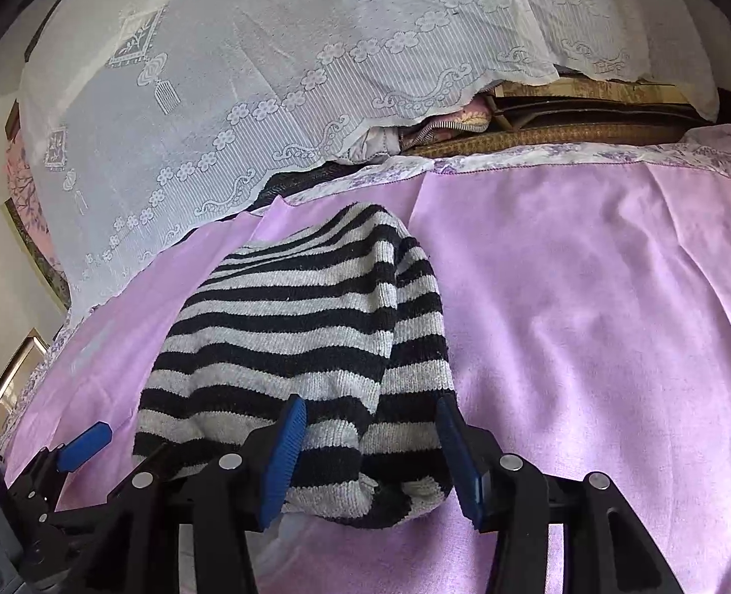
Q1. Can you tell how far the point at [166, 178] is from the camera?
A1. 578 millimeters

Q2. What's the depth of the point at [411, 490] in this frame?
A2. 100 millimeters

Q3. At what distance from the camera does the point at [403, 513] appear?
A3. 92 millimeters

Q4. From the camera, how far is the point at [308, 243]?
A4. 247 millimeters

